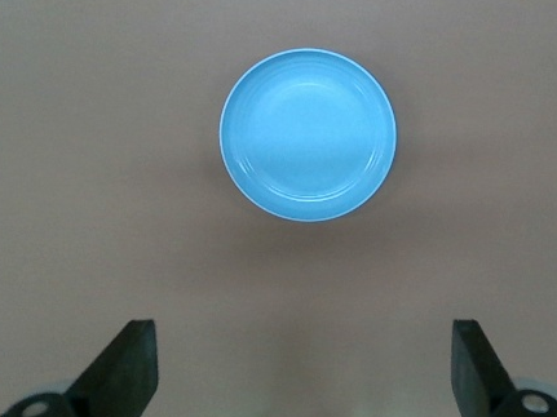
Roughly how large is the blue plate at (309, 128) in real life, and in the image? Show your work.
Real size ≈ 19.7 cm
Edges: (220, 135), (396, 135)
Apparent size = 396 - 220 = 176 px
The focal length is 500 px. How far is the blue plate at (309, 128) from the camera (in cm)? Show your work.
Depth = focal length × real size / apparent size = 500 × 19.7 / 176 = 56.0 cm
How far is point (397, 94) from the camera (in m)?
0.577
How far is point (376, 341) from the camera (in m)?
0.636
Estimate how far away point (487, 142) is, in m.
0.590
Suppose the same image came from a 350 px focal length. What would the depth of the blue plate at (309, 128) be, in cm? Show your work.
Depth = focal length × real size / apparent size = 350 × 19.7 / 176 = 39.2 cm
